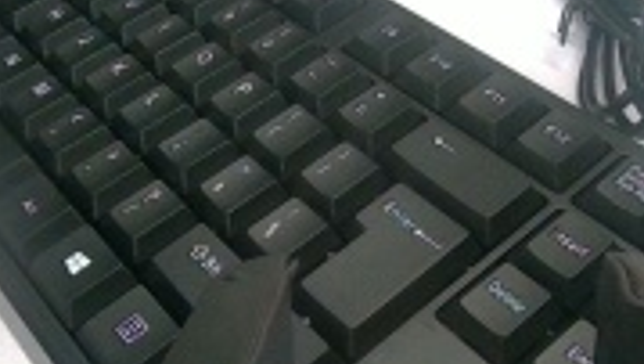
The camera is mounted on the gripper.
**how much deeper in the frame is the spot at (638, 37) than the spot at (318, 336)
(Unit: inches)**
About 1.7 inches.

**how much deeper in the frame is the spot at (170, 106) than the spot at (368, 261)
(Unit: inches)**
About 1.7 inches.

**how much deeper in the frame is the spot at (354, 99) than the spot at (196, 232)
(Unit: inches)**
About 1.1 inches.

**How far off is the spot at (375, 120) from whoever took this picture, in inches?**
About 7.4 inches.

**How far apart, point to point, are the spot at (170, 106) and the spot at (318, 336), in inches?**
About 3.2 inches.

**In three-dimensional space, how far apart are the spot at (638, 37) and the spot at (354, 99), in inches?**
About 2.9 inches.

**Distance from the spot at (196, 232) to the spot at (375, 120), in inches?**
About 2.0 inches.

